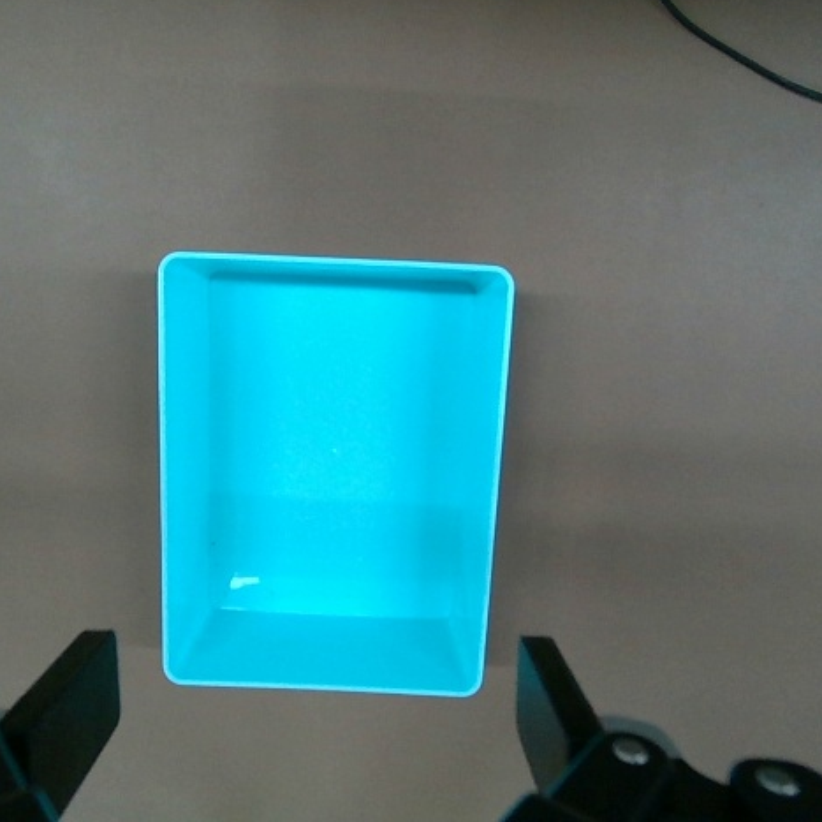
What's the depth of the turquoise bin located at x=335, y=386 in this frame?
(A) 243.0 cm (B) 501.2 cm (C) 57.1 cm (D) 117.8 cm
C
